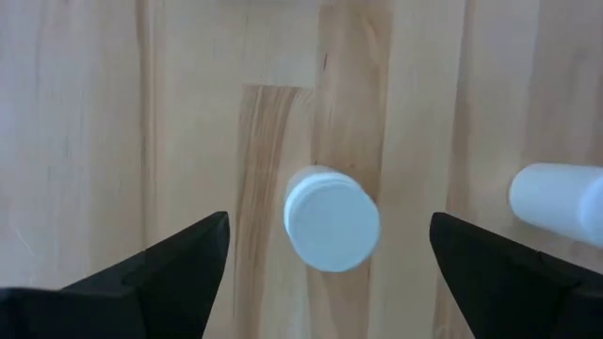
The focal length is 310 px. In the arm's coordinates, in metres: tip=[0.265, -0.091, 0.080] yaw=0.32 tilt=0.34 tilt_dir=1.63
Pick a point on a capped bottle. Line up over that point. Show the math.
Capped bottle: at (332, 224)
Where the gripper would land: (326, 219)
Offset right in the picture ≈ 0.002 m
Offset up in the picture ≈ -0.002 m
Picture right, in the arm's axes = (cos(yaw), sin(yaw)) = (cos(0.32), sin(0.32)) = (0.949, 0.315)
Picture up, in the arm's axes = (-sin(yaw), cos(yaw)) = (-0.315, 0.949)
Move = offset right × picture right + offset up × picture up = 0.002 × (0.949, 0.315) + (-0.002) × (-0.315, 0.949) = (0.003, -0.001) m
Target = tip + move = (0.265, -0.091) + (0.003, -0.001) = (0.268, -0.092) m
Length of the move = √(0.003² + (-0.001)²) = 0.003 m
Lined up to begin with (within 0.02 m)? 0.003 < 0.02, so yes
